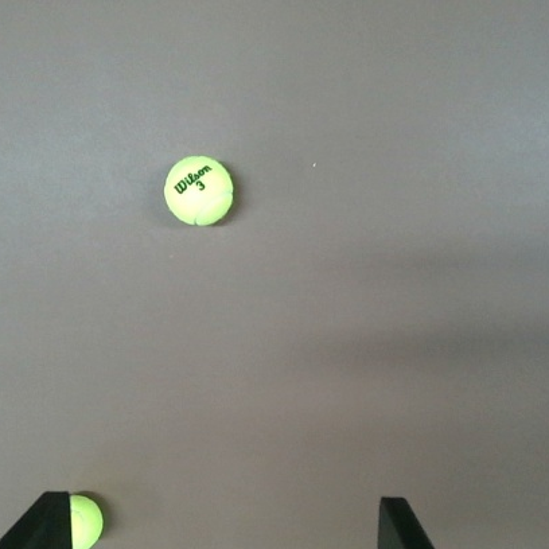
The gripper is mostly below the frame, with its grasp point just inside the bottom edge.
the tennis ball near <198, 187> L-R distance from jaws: 4.8 cm to the left
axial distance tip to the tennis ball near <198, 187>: 35.2 cm
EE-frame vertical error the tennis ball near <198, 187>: 16.7 cm up
